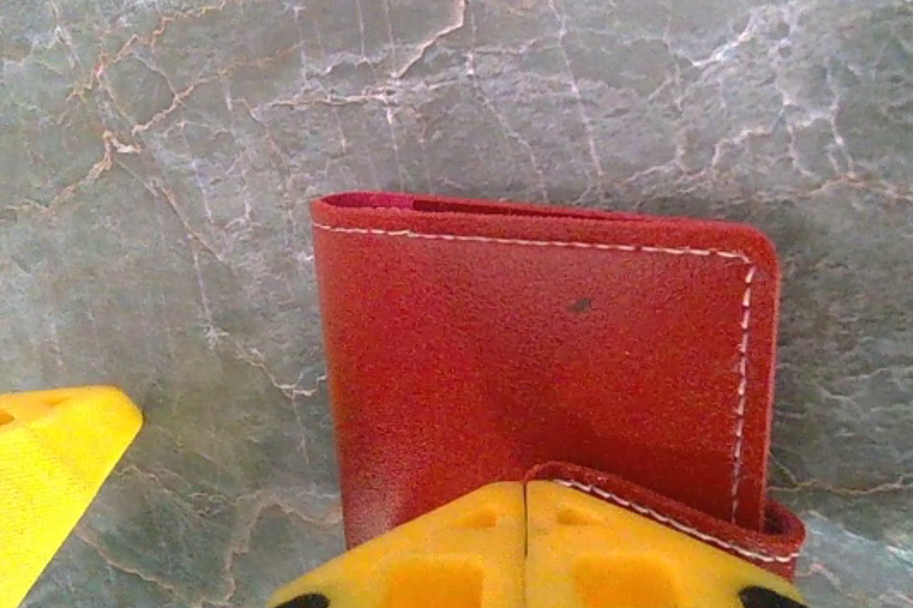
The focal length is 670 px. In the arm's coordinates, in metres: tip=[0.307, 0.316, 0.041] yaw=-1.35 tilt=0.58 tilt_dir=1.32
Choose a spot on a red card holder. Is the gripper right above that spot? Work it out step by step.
Red card holder: pixel (509, 339)
Going straight down, the gripper lands at: (551, 491)
Offset right in the picture ≈ -0.006 m
Offset up in the picture ≈ 0.023 m
Picture right, in the arm's axes = (cos(yaw), sin(yaw)) = (cos(-1.35), sin(-1.35)) = (0.219, -0.976)
Picture up, in the arm's axes = (-sin(yaw), cos(yaw)) = (0.976, 0.219)
Move = offset right · picture right + offset up · picture up = -0.006 · (0.219, -0.976) + 0.023 · (0.976, 0.219) = (0.021, 0.011) m
New position = tip + move = (0.307, 0.316) + (0.021, 0.011) = (0.328, 0.327) m
Distance to move = √(0.021² + 0.011²) = 0.024 m
Lined up (within 0.02 m)? 0.024 ≥ 0.02, so no
